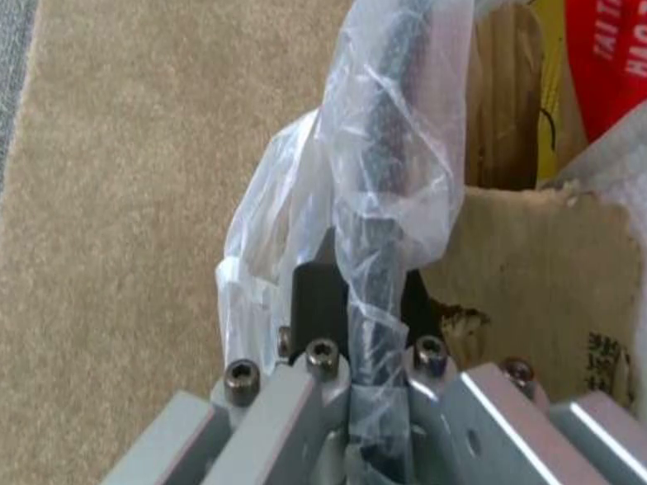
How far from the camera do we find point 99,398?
32.7 centimetres

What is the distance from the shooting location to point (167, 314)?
0.359 metres

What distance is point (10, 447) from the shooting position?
304mm

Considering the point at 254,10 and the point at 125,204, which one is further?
the point at 254,10

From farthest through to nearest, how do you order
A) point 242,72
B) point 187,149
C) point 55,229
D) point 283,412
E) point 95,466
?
point 242,72 > point 187,149 > point 55,229 > point 95,466 > point 283,412

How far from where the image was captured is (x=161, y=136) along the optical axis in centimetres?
42.4

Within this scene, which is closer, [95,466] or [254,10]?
[95,466]

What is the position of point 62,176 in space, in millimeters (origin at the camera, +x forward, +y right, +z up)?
(391, -258, 50)

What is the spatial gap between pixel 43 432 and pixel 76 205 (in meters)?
0.159

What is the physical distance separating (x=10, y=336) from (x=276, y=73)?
0.332 meters

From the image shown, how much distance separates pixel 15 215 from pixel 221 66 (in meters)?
0.241

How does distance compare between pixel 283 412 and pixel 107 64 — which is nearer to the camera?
pixel 283 412

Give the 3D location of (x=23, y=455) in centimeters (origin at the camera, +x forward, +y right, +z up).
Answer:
(30.4, -23.6, -12.6)

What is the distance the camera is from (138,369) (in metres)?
0.340

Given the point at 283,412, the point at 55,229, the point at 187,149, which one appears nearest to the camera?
the point at 283,412

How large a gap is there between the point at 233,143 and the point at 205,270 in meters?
0.114

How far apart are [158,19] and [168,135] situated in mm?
132

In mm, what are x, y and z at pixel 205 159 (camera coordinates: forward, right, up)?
(422, -124, 65)

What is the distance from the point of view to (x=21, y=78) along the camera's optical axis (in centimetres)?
42.6

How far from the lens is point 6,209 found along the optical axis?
369 mm

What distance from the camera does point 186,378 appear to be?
0.343 meters

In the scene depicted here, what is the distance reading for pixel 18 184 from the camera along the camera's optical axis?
1.249 feet

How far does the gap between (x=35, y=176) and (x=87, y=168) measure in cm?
4.8
